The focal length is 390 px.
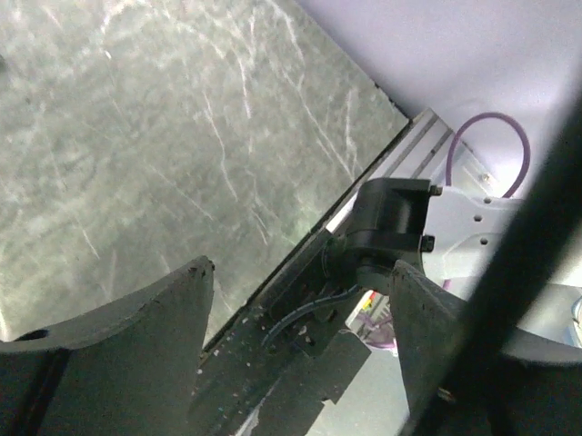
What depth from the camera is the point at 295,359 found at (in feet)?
1.24

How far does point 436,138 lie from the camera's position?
0.56 meters

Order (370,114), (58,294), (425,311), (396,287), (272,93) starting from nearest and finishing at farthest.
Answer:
(425,311) → (396,287) → (58,294) → (272,93) → (370,114)

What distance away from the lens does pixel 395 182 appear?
317 mm

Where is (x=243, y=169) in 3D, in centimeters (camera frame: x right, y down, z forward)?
(-5.1, -5.3, 43.1)

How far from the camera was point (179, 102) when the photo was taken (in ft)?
1.41

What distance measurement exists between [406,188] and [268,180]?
0.17m

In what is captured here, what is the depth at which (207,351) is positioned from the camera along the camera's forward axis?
359 millimetres

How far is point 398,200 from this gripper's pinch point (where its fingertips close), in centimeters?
18.3

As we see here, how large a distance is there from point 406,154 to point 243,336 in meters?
0.32

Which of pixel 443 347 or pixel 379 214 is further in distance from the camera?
pixel 379 214

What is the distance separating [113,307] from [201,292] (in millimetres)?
37

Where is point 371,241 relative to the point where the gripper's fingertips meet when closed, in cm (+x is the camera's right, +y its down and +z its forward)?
(5.8, -0.1, 14.8)

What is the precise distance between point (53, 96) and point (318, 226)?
29.1 centimetres

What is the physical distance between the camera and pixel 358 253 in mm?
306

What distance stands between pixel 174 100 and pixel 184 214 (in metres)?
0.13

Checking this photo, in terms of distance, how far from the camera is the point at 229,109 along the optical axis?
0.45 metres

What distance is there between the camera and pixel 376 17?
1.717ft

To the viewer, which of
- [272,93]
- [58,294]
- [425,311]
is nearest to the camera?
[425,311]

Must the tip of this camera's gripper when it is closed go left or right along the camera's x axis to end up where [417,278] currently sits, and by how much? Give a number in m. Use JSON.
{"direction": "right", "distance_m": 0.034}

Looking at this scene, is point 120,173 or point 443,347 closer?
point 443,347

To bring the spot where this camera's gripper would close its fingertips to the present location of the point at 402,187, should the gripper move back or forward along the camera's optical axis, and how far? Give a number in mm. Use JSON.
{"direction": "forward", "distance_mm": 160}

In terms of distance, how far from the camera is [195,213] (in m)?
0.40

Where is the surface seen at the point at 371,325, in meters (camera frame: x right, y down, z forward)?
(0.088, 0.117, 0.419)

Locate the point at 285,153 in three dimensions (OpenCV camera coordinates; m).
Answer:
(-0.006, -0.074, 0.456)

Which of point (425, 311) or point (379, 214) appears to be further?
point (379, 214)

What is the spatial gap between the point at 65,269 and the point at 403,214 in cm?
28.3
